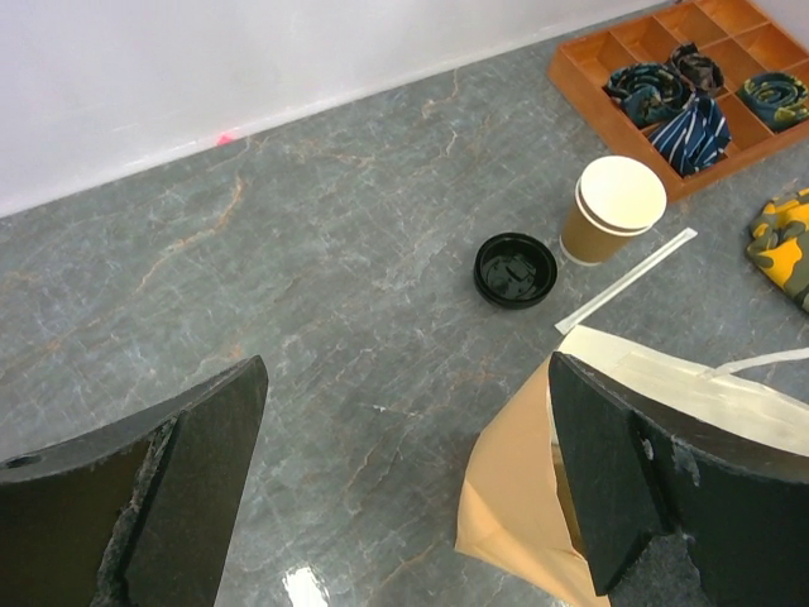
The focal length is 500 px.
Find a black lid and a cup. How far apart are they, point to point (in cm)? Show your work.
Black lid: at (515, 266), depth: about 56.2 cm
Cup: at (620, 195), depth: about 50.0 cm
Difference across the image: about 11.6 cm
Depth difference = 56.2 - 50.0 = 6.2 cm
Total distance = sqrt(difference across the image^2 + depth difference^2) = sqrt(11.6^2 + 6.2^2) = 13.2 cm
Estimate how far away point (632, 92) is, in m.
0.623
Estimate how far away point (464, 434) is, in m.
0.495
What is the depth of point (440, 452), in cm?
48.6
